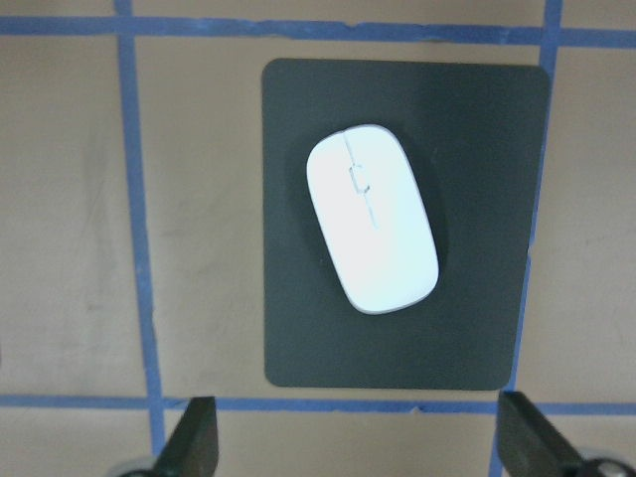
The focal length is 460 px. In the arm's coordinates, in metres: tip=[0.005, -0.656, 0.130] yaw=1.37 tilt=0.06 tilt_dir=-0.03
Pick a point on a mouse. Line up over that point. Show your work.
Mouse: at (368, 203)
Spot straight below the gripper: (336, 292)
Gap right in the image: about 0.017 m
Gap up in the image: about 0.060 m
Image right, in the arm's axes = (cos(yaw), sin(yaw)) = (cos(1.37), sin(1.37)) = (0.199, 0.980)
Image up, in the arm's axes = (-sin(yaw), cos(yaw)) = (-0.980, 0.199)
Move = gap right * image right + gap up * image up = 0.017 * (0.199, 0.980) + 0.060 * (-0.980, 0.199) = (-0.055, 0.029) m
Target = tip + move = (0.005, -0.656) + (-0.055, 0.029) = (-0.050, -0.627) m
Distance to move = sqrt((-0.055)^2 + 0.029^2) = 0.062 m
Lined up before the move (within 0.02 m)? 0.062 >= 0.02, so no
